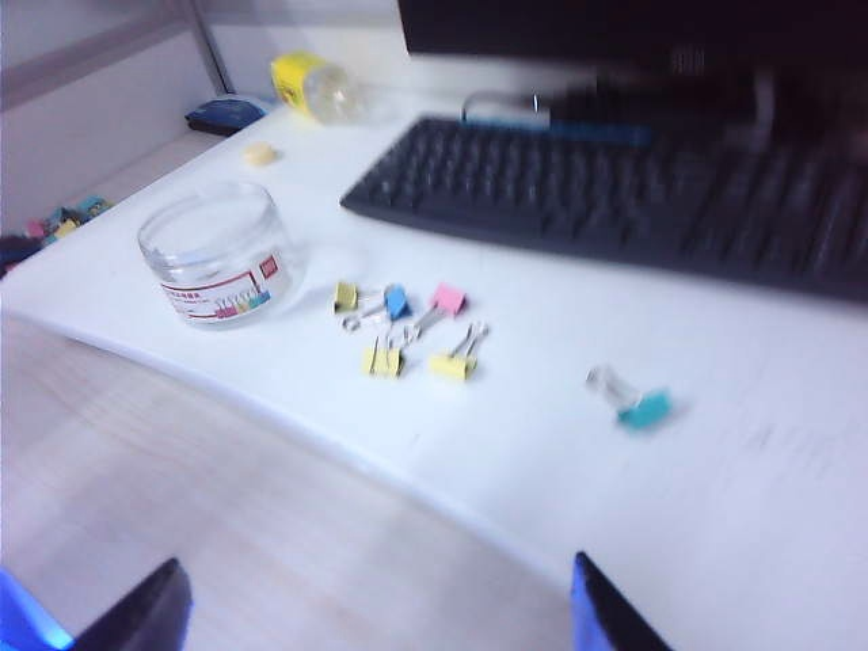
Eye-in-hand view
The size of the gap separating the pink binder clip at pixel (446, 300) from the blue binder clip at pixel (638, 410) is 10 cm.
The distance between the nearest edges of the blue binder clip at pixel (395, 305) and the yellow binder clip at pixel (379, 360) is 2 cm.
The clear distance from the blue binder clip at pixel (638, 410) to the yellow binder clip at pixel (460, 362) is 7 cm.
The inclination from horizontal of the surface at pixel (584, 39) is 89 degrees.
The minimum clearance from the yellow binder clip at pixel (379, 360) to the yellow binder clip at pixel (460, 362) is 2 cm.
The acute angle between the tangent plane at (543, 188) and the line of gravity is 83 degrees.
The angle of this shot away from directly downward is 50 degrees.
